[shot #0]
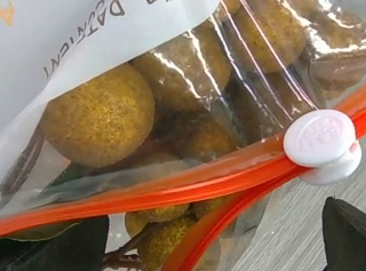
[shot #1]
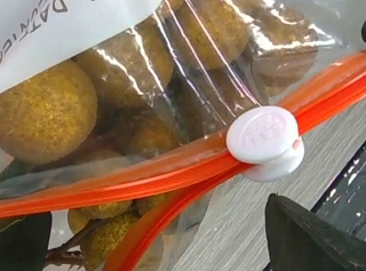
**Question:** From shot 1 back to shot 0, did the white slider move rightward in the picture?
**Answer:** yes

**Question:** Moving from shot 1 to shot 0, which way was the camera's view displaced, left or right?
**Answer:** left

